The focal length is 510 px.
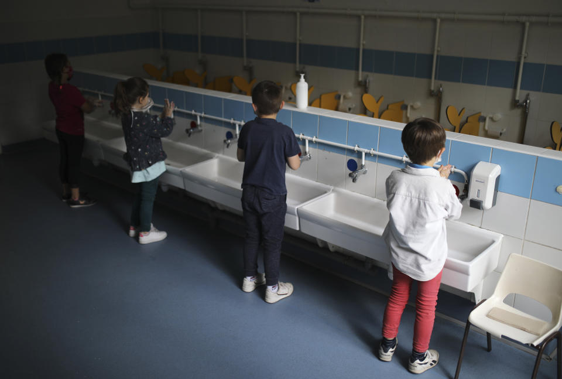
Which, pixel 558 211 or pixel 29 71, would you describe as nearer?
pixel 558 211

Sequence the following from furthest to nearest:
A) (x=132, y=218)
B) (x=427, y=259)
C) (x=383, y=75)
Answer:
(x=383, y=75) > (x=132, y=218) > (x=427, y=259)

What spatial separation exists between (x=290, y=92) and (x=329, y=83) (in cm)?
49

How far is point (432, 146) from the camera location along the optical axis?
208 cm

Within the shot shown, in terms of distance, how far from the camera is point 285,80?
556 centimetres

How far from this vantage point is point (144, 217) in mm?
3588

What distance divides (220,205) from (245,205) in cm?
91

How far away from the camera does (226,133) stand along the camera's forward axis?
12.3 feet

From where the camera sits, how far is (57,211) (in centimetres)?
420

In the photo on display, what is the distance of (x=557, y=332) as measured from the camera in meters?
2.05

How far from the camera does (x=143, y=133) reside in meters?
3.30

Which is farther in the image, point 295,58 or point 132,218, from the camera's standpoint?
point 295,58

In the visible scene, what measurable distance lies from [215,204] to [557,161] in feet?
7.68

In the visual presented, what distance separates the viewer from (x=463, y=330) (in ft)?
8.89

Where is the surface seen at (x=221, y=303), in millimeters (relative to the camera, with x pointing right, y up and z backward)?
(-346, -664, -2967)

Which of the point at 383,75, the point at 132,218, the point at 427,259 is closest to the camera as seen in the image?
the point at 427,259

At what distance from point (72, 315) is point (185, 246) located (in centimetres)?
96

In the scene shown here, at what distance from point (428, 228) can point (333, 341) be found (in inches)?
34.0

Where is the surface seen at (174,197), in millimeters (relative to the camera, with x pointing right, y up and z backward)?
(-891, -68, -4254)

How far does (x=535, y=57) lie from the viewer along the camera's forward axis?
380 cm

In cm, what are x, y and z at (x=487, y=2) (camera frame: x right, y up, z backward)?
(159, 144, -393)

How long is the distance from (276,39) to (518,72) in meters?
2.59

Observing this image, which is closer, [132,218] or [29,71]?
[132,218]
